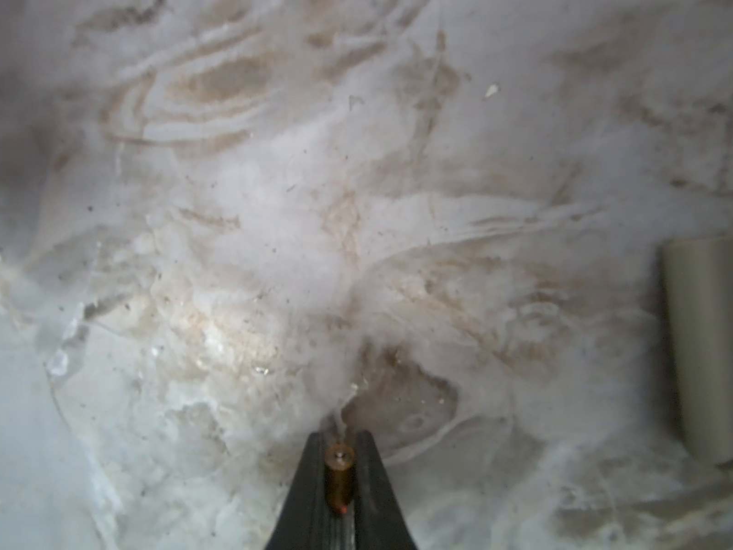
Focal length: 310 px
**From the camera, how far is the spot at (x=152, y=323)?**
Its depth is about 9.1 cm.

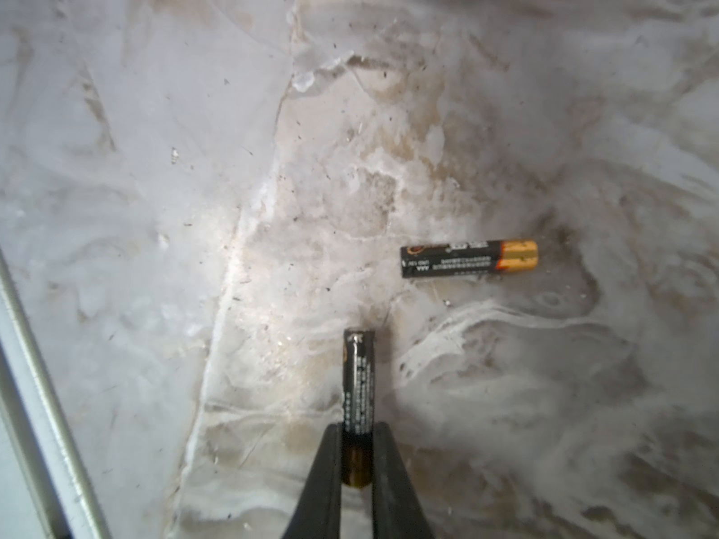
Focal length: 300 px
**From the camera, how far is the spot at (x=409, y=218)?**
Its depth is about 10.8 cm.

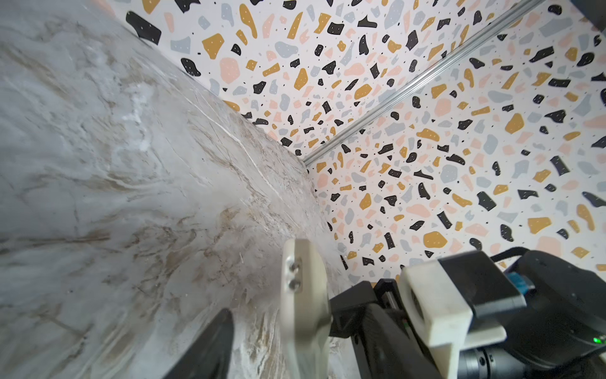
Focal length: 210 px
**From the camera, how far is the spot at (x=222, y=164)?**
Its depth is about 43.0 cm.

